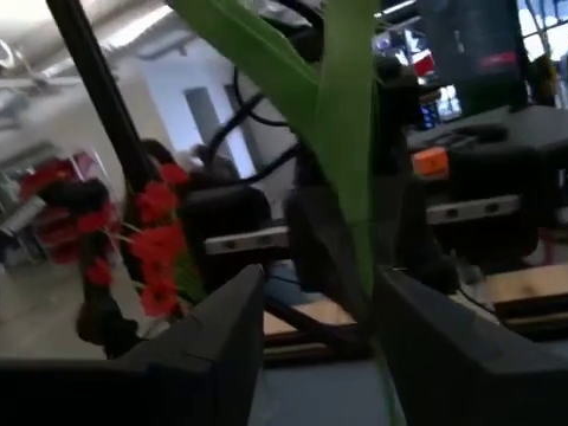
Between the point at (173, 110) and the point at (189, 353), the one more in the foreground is the point at (189, 353).
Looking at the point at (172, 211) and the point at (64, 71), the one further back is the point at (64, 71).
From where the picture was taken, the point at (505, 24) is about 0.75 m away.
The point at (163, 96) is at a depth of 4.82 m.
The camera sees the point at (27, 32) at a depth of 4.12 m.
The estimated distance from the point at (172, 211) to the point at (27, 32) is 4.92 m.
